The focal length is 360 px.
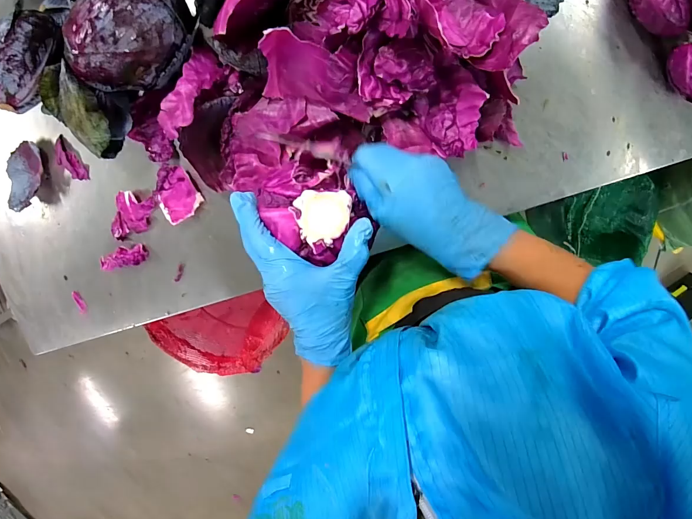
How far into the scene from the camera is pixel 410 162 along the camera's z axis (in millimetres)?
287

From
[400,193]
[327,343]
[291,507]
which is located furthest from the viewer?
[327,343]

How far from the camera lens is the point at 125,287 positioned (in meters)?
0.455

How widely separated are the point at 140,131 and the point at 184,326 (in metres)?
1.151

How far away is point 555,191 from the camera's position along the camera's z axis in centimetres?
40.0

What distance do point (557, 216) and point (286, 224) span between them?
0.954 metres

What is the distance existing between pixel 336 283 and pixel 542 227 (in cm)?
100.1

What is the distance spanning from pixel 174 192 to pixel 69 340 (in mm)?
375

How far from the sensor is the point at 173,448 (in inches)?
62.61

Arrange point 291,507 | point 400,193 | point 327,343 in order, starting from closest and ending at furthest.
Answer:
point 291,507
point 400,193
point 327,343

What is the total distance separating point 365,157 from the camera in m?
0.296

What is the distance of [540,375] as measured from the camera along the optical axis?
18.6 centimetres

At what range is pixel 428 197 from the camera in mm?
285

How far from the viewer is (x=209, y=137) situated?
1.216ft

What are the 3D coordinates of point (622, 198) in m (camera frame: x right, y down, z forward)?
(0.805, -0.177, 0.811)

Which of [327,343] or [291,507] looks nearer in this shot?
[291,507]

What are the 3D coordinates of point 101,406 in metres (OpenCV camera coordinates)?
(-1.320, 0.800, 1.503)

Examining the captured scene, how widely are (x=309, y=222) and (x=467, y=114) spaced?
20.8 cm

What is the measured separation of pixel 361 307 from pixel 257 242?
6.24 inches

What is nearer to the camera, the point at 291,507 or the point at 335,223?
the point at 291,507

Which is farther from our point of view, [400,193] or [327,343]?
[327,343]

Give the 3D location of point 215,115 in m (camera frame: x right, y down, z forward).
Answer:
(-0.145, -0.161, 0.363)

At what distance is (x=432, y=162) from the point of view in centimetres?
29.7
